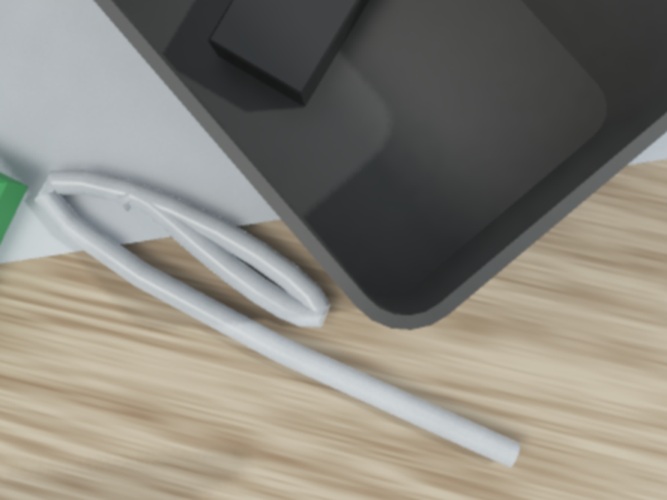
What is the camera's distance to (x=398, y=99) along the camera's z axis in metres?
0.230

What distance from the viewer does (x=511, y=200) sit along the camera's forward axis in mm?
230

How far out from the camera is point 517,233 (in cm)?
17.1

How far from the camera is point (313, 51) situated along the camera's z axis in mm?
212

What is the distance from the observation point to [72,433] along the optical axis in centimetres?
23.6

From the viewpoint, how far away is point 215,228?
0.745 feet

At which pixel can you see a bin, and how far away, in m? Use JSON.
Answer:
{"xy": [428, 69], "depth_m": 0.230}

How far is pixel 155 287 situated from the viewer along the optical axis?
22.7 cm

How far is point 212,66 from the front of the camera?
23.1cm
